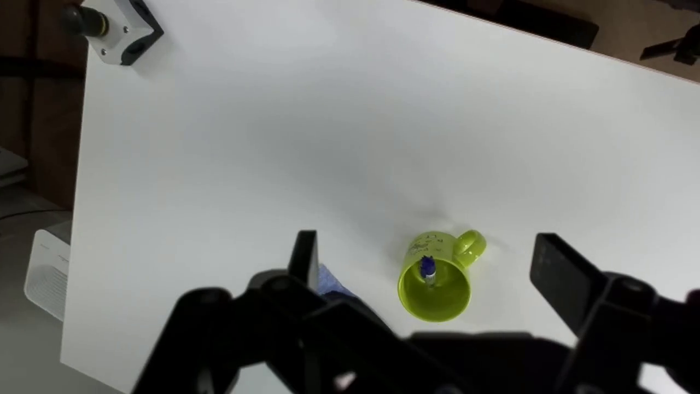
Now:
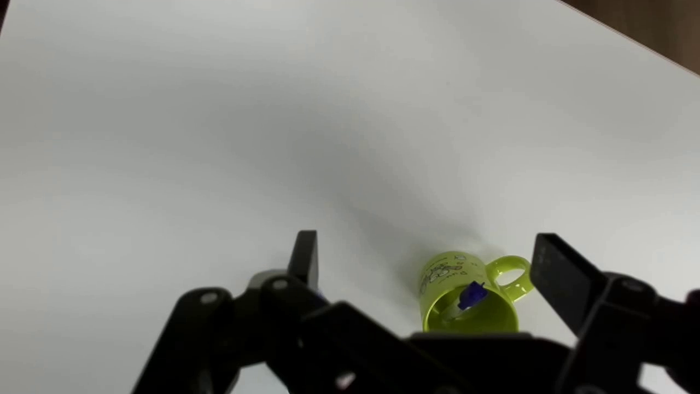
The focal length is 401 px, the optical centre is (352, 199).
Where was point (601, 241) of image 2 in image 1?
[550, 208]
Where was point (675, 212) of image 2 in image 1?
[611, 176]
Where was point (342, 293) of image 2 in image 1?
[348, 273]
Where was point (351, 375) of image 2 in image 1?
on the gripper
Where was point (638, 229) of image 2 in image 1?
[581, 195]
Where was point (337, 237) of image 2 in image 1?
[337, 230]
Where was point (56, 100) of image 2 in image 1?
[124, 155]
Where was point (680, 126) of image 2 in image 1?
[602, 104]
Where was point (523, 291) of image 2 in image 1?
[474, 257]
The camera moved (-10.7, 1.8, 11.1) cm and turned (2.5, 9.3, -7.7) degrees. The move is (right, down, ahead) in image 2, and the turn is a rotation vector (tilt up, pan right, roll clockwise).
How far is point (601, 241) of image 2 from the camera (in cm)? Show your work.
Same point in image 1: (550, 208)
Lens distortion: small
Corrected for the turn = (550, 208) rotated by (-2.5, -9.3, 7.7) degrees = (471, 245)
Shift in x = 471 - 601 = -130 px
Pixels from centre = 471 - 352 = 119 px
Depth = (focal length * move right - pixels from centre * move ahead) / shift = (401 * (-10.7) - 119 * 11.1) / (-130) = (-4290.7 - 1320.9) / (-130) = -5611.6 / (-130) = 43.2 cm
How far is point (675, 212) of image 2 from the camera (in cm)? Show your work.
Same point in image 1: (611, 176)
Lens distortion: small
Corrected for the turn = (611, 176) rotated by (-2.5, -9.3, 7.7) degrees = (527, 223)
Shift in x = 527 - 675 = -148 px
Pixels from centre = 527 - 352 = 175 px
Depth = (focal length * move right - pixels from centre * move ahead) / shift = (401 * (-10.7) - 175 * 11.1) / (-148) = (-4290.7 - 1942.5) / (-148) = -6233.2 / (-148) = 42.1 cm
